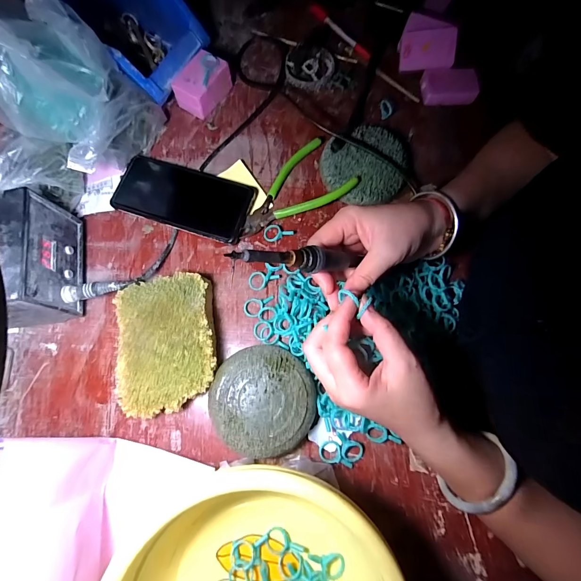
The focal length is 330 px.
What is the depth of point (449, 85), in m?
0.431
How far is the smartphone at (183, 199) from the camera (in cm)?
40.5
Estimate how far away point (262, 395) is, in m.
0.318
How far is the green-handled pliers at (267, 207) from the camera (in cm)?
39.9
